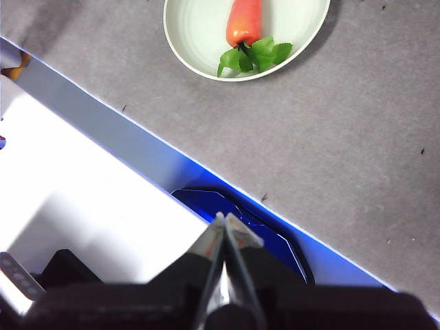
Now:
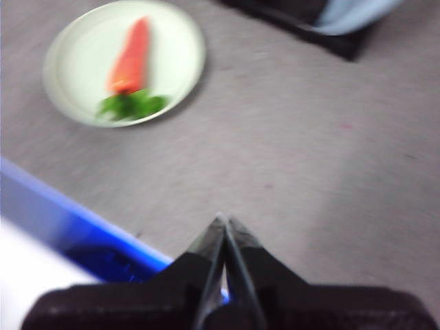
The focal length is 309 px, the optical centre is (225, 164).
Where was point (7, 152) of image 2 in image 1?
[135, 112]
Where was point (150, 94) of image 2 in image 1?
[272, 40]
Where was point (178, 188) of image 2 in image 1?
[305, 149]
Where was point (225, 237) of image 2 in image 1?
on the gripper
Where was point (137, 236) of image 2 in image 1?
[261, 199]
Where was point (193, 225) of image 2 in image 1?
[324, 192]
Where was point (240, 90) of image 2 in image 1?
[385, 26]
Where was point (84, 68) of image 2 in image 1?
[200, 16]
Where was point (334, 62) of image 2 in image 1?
out of view
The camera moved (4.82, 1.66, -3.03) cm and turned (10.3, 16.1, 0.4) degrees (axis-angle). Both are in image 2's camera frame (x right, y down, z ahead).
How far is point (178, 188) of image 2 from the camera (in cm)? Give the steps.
In image 1: (305, 149)
Lens distortion: small
Without the rotation = (305, 149) rotated by (-10.3, -16.1, -0.4) degrees = (217, 205)
Shift in x = 217 - 178 = 39 px
Pixels from centre = 217 - 225 = -8 px
Depth = (focal length * move right - pixels from centre * move ahead) / shift = (309 * 4.82 - (-8) * (-3.03)) / 39 = (1489.38 - 24.24) / 39 = 1465.14 / 39 = 37.6 cm
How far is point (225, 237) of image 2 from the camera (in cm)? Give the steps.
In image 1: it moves with the camera, so can't triangulate
Depth ~ 11.1 cm
